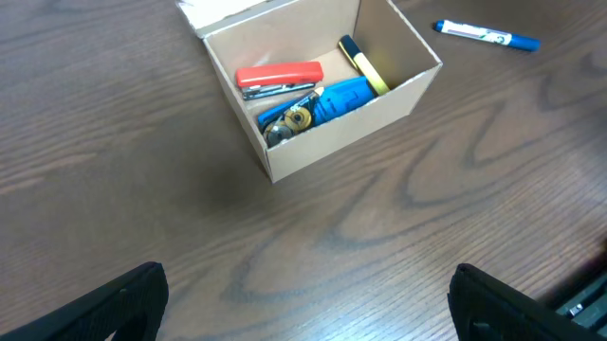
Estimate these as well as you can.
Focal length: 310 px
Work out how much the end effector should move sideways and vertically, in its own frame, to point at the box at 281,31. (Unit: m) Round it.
It's 0.03 m left and 0.06 m up in the gripper's frame.
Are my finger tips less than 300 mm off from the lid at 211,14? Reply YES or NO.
NO
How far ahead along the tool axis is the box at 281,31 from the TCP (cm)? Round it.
Approx. 30 cm.
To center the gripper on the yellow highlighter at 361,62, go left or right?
From what I can see, right.
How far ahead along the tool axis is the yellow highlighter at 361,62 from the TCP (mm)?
333 mm.
